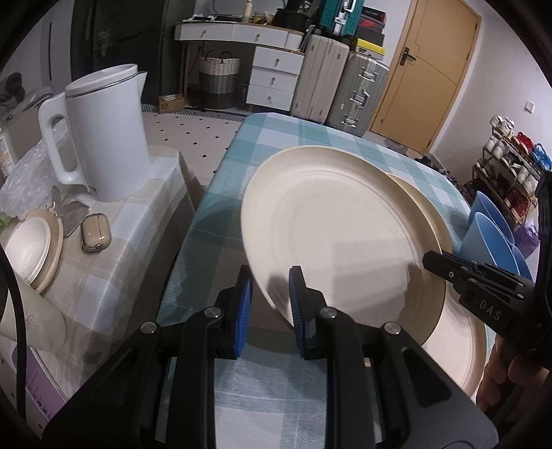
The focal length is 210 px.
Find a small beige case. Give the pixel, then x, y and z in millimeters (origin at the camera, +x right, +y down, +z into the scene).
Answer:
(95, 233), at (-300, 30, 271)

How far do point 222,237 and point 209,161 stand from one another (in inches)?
42.95

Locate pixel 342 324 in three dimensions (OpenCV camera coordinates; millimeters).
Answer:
(26, 39, 66)

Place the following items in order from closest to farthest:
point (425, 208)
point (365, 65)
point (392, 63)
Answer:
point (425, 208), point (365, 65), point (392, 63)

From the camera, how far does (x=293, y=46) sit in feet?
4.384

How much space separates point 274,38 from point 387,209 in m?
1.775

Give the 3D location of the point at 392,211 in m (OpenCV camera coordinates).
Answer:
(0.149, -0.005, 0.227)

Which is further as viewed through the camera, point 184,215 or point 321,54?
point 321,54

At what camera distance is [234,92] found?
1.797 meters

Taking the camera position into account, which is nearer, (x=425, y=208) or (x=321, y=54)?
(x=425, y=208)

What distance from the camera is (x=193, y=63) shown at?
1737mm

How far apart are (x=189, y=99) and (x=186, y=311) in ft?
7.318

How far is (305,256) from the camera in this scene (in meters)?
0.167

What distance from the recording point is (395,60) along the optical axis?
1.606 meters

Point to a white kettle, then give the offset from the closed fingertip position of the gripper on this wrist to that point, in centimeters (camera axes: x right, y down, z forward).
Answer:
(104,135), offset (-29.3, -17.8, 13.8)

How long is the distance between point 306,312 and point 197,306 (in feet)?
0.486

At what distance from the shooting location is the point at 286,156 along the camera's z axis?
0.645ft

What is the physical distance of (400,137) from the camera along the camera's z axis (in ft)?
7.649

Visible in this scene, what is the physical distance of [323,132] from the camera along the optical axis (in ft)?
1.753
